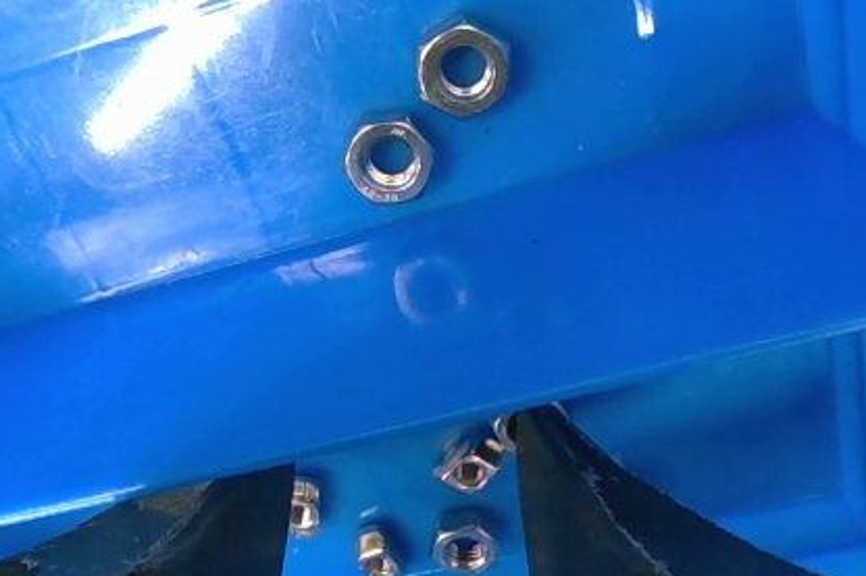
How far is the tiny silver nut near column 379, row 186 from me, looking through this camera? 131 mm.
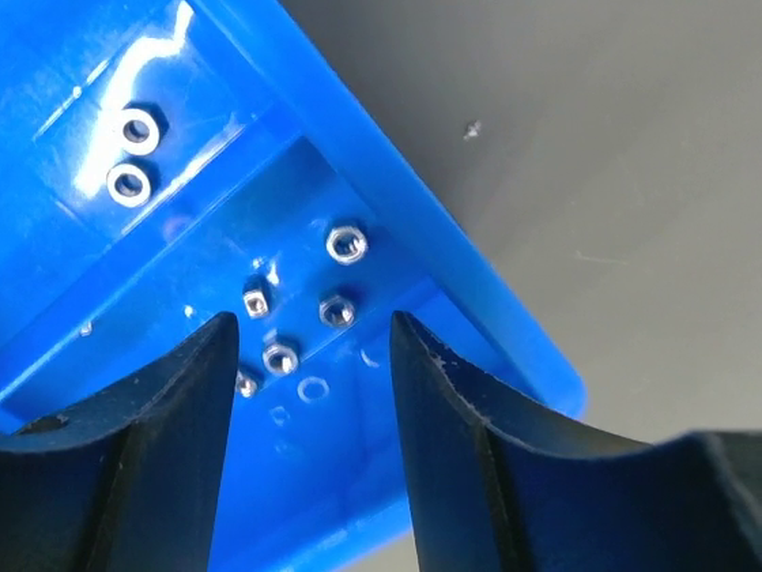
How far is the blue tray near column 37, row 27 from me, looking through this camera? 157 mm.
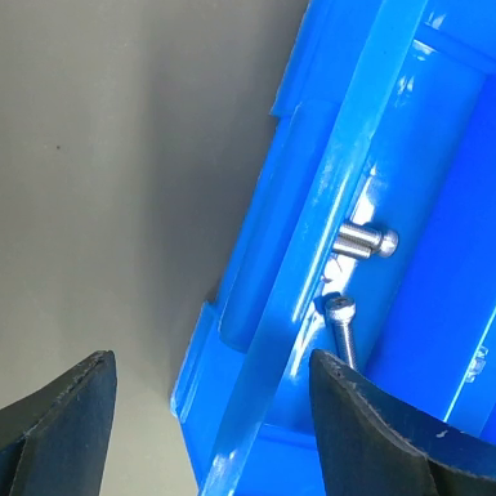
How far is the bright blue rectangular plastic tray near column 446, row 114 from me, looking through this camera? 211 mm.
